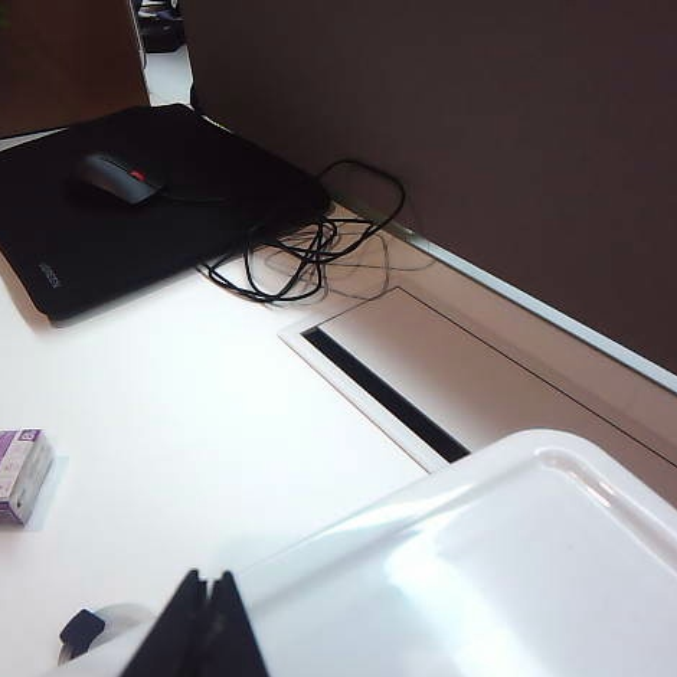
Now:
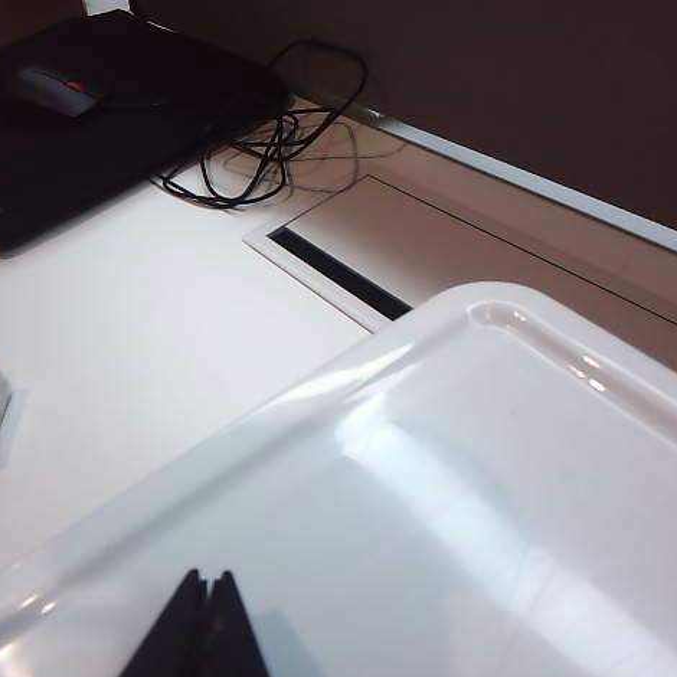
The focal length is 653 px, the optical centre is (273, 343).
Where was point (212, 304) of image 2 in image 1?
[245, 394]
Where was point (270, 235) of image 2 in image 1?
[303, 333]
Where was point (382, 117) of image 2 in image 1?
[414, 234]
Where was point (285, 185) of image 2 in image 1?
[321, 287]
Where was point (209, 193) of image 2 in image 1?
[250, 287]
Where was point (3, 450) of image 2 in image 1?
[41, 513]
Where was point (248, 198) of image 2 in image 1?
[285, 295]
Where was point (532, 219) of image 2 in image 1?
[547, 348]
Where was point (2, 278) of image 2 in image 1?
[52, 346]
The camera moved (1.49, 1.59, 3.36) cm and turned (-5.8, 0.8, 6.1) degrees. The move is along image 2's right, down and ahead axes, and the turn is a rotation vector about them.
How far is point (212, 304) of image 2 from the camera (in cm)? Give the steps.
In image 1: (245, 394)
Lens distortion: small
Corrected for the turn = (245, 394) rotated by (5.8, -0.8, -6.1) degrees = (238, 331)
Parallax in y = 331 - 304 = 27 px
Pixels from centre = 331 - 343 = -12 px
Depth = (focal length · move down - pixels from centre · move ahead) / parallax = (653 · 1.59 - (-12) · 3.36) / 27 = (1038.27 - (-40.32)) / 27 = 1078.59 / 27 = 39.9 cm
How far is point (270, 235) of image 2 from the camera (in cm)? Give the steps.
In image 1: (303, 333)
Lens distortion: small
Corrected for the turn = (303, 333) rotated by (5.8, -0.8, -6.1) degrees = (289, 264)
Parallax in y = 264 - 235 = 29 px
Pixels from centre = 264 - 343 = -79 px
Depth = (focal length · move down - pixels from centre · move ahead) / parallax = (653 · 1.59 - (-79) · 3.36) / 29 = (1038.27 - (-265.44)) / 29 = 1303.71 / 29 = 45.0 cm
